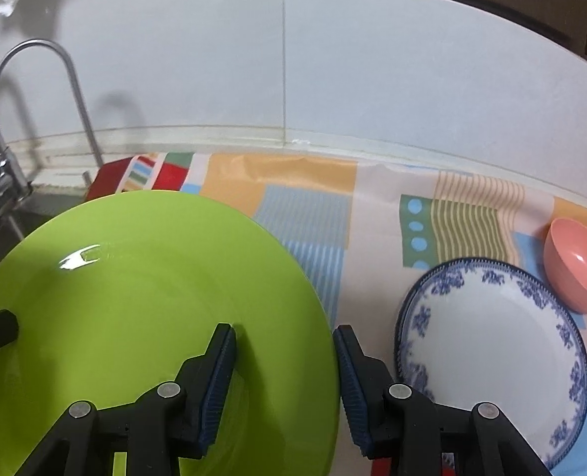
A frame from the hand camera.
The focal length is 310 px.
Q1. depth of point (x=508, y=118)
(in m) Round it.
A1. 0.28 m.

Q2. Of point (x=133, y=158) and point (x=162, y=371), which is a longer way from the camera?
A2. Point (x=133, y=158).

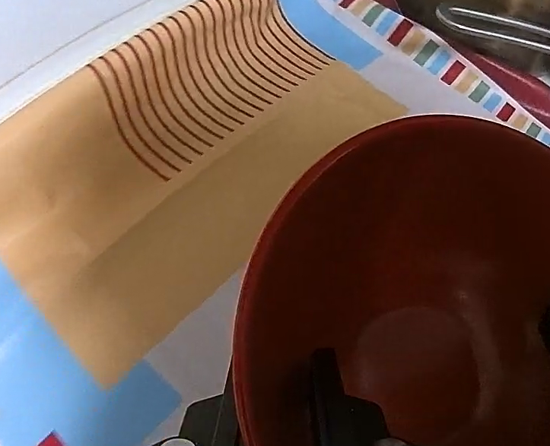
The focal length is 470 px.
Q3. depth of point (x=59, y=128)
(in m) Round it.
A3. 0.24 m.

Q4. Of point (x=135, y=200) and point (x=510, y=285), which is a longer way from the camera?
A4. Point (x=135, y=200).

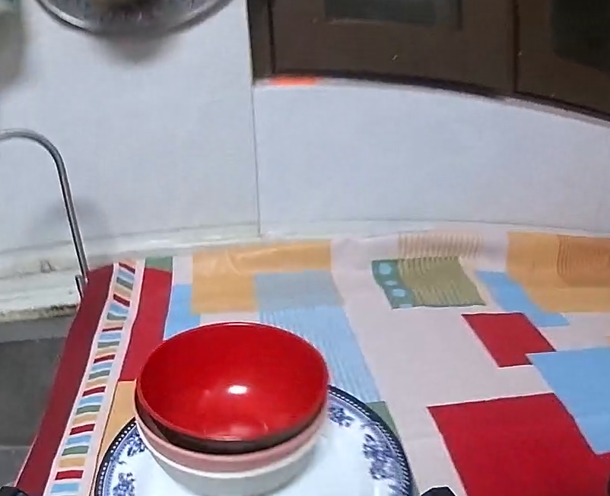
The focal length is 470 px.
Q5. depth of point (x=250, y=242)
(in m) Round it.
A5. 0.63 m.

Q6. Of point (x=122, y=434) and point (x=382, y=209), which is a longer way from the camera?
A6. Point (x=382, y=209).

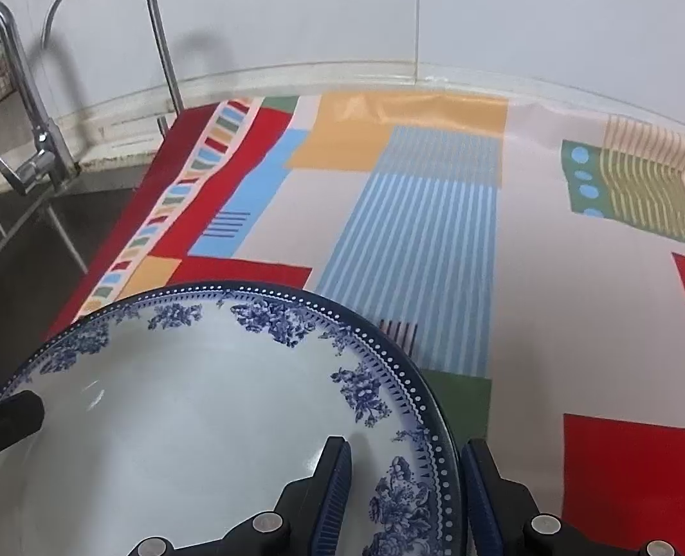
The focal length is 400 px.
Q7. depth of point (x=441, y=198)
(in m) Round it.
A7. 0.28 m.

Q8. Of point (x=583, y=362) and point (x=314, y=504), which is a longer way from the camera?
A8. Point (x=583, y=362).

